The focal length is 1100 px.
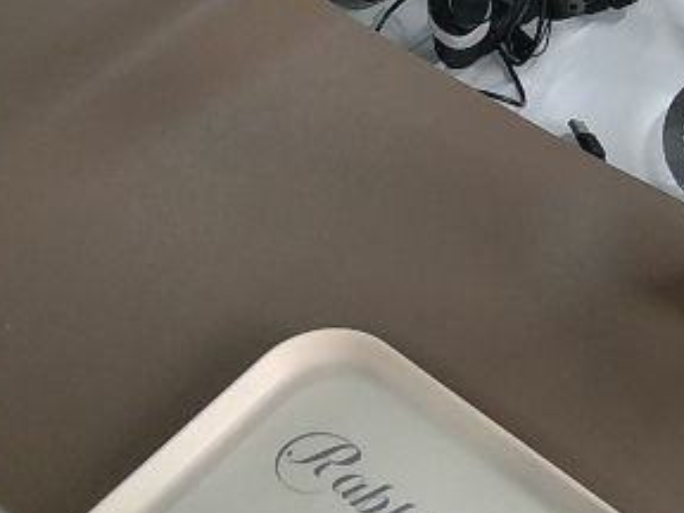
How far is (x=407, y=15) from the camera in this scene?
0.744 meters

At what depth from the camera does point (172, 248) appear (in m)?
0.505

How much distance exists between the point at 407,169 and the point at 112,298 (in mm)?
140

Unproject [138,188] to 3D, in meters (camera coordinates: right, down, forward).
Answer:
(-0.094, -0.032, 0.532)

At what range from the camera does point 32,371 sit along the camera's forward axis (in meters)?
0.476

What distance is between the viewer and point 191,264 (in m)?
0.497

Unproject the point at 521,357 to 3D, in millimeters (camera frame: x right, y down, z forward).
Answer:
(71, 40, 435)

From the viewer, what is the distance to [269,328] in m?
0.467

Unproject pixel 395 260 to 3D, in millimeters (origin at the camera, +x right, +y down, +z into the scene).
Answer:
(23, 2, 478)

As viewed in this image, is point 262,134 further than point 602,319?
Yes

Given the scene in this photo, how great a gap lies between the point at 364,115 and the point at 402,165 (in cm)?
4.0

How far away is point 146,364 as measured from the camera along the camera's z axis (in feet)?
1.533

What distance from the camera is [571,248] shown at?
1.521 ft

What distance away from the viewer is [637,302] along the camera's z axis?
44.0 centimetres

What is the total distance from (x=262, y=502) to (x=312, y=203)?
0.477 feet

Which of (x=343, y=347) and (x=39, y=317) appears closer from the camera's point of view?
(x=343, y=347)

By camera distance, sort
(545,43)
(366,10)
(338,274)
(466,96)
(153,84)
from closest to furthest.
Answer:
1. (338,274)
2. (466,96)
3. (153,84)
4. (545,43)
5. (366,10)

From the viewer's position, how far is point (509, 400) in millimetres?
424

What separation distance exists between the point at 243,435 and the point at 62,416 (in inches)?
2.96

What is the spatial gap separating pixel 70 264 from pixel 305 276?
0.107 metres

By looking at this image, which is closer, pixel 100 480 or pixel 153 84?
pixel 100 480

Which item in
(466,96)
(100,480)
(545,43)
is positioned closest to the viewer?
(100,480)

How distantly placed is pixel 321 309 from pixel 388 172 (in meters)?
0.080
